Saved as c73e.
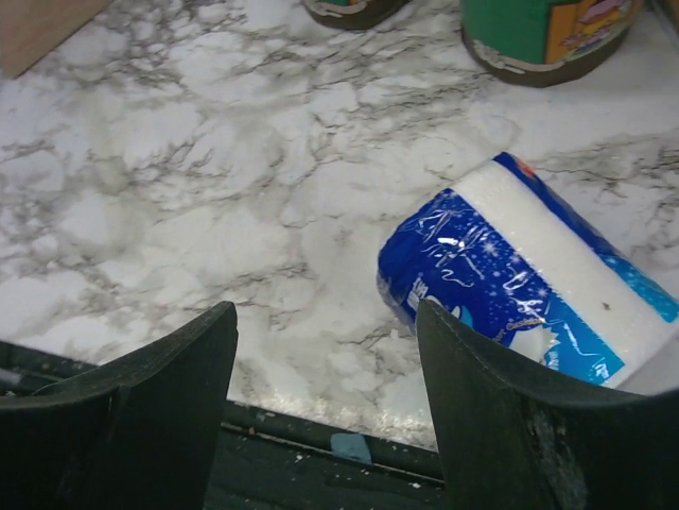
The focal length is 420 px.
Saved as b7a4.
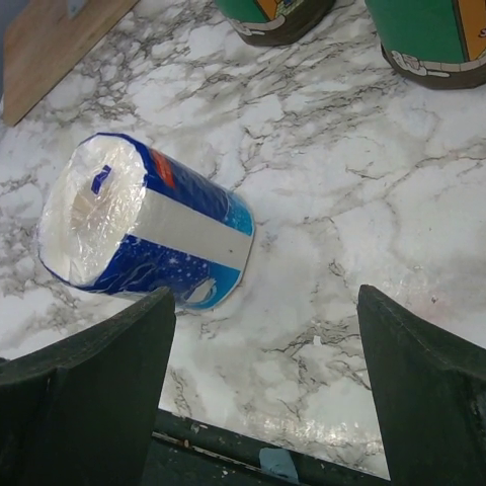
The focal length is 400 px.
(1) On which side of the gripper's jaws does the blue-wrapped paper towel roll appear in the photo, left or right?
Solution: left
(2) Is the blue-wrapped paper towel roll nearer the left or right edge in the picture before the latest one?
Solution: right
